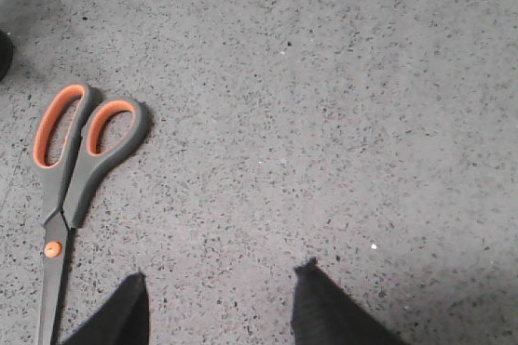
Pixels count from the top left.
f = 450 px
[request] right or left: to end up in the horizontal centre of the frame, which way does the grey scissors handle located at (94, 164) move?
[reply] right
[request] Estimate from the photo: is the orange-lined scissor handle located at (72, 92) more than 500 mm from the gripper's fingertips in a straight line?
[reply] no
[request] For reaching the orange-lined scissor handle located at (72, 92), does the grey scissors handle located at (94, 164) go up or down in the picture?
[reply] up
